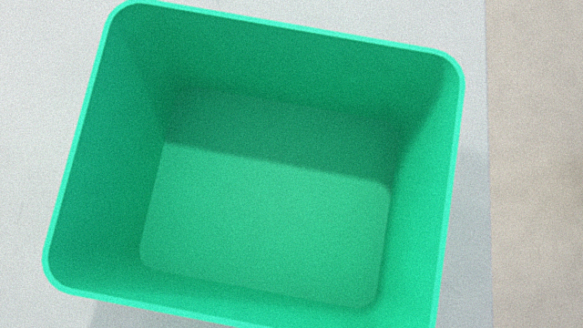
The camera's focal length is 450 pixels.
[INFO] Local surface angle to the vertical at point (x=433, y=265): 1°
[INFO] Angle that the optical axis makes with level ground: 80°
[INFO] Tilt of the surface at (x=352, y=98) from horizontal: 90°
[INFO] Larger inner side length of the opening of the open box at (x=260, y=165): 6.8 inches
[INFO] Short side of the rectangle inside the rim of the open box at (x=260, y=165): 5.5 inches
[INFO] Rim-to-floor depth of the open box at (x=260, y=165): 4.8 inches
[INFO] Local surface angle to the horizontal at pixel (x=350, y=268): 0°
